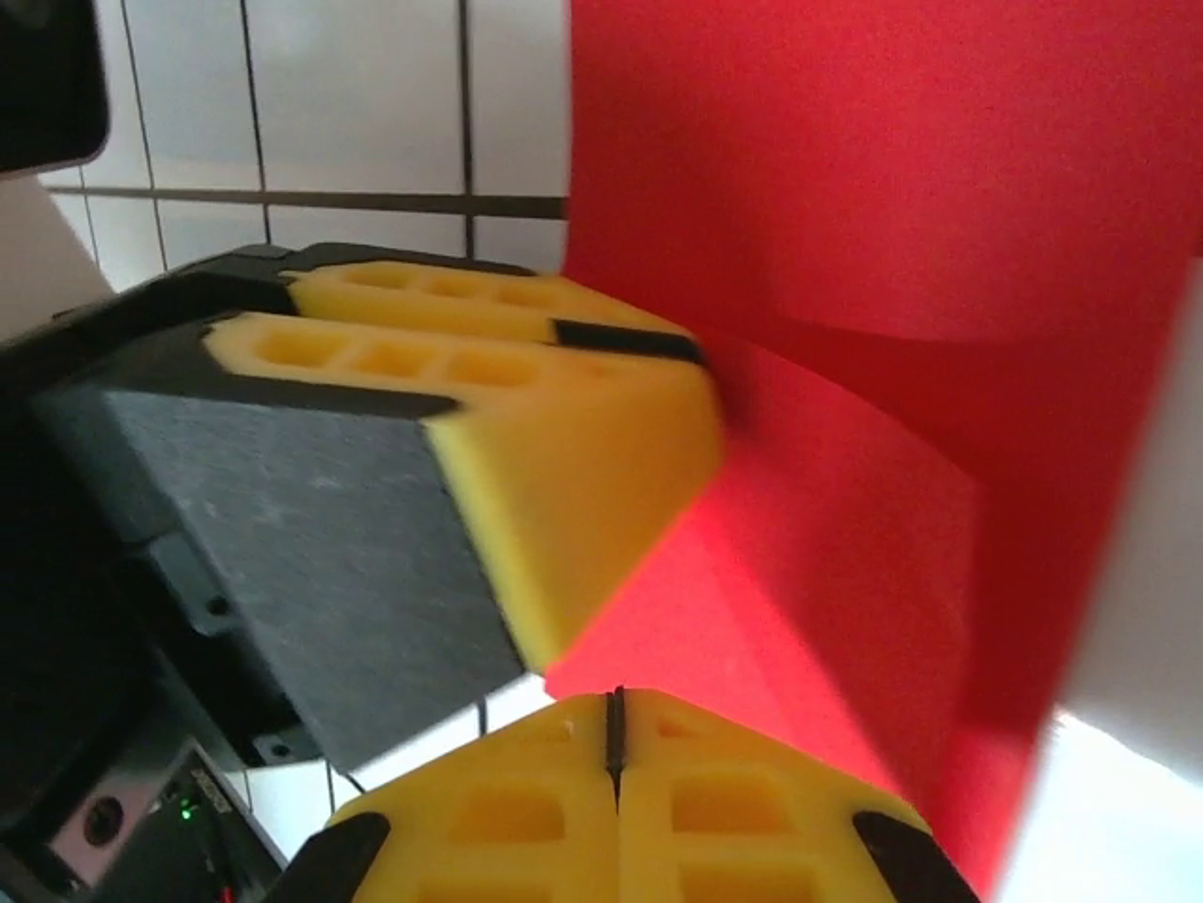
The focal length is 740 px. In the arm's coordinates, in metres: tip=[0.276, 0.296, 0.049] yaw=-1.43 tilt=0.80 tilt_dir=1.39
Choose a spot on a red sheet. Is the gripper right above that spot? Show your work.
Red sheet: at (916, 215)
Where the gripper would land: (784, 629)
Gap right in the picture ≈ 0.018 m
Gap up in the picture ≈ 0.062 m
Picture right, in the arm's axes = (cos(yaw), sin(yaw)) = (cos(-1.43), sin(-1.43)) = (0.140, -0.990)
Picture up, in the arm's axes = (-sin(yaw), cos(yaw)) = (0.990, 0.140)
Move = gap right · picture right + gap up · picture up = 0.018 · (0.140, -0.990) + 0.062 · (0.990, 0.140) = (0.064, -0.009) m
Goal = tip + move = (0.276, 0.296) + (0.064, -0.009) = (0.340, 0.287) m
Distance to move = √(0.064² + (-0.009)²) = 0.065 m
Lined up (within 0.02 m)? 0.065 ≥ 0.02, so no
